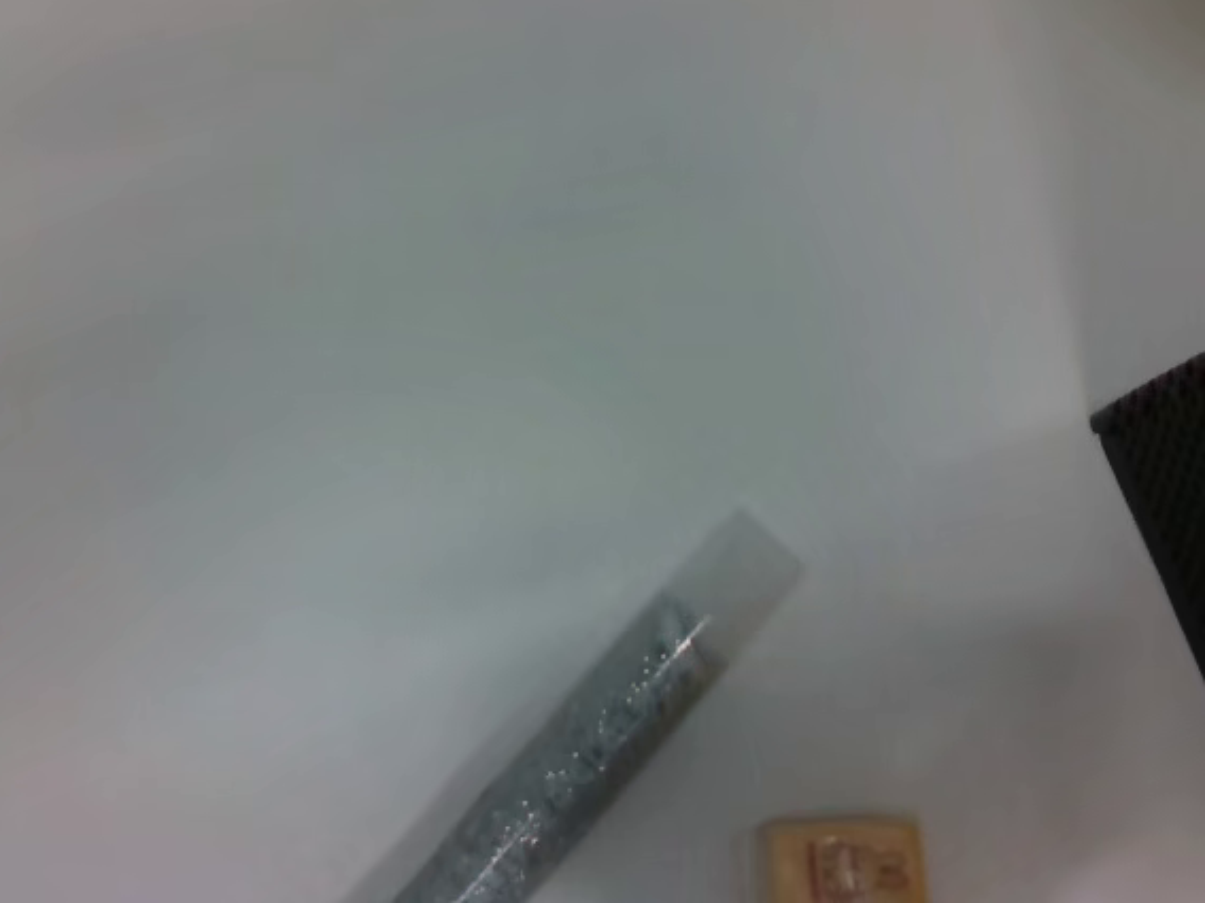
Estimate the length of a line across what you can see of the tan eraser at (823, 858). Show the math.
Physical size ~ 2.3 cm
Edge pixels: (761, 858), (925, 858)
Size in pixels = 925 - 761 = 164 px
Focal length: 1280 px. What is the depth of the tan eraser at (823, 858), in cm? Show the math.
Depth = focal length * physical size / size in pixels = 1280 * 2.3 / 164 = 18.0 cm
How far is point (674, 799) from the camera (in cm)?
19.1
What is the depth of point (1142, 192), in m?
0.217
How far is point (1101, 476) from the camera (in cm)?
20.4
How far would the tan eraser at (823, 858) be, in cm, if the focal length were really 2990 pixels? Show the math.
Depth = focal length * physical size / size in pixels = 2990 * 2.3 / 164 = 41.9 cm
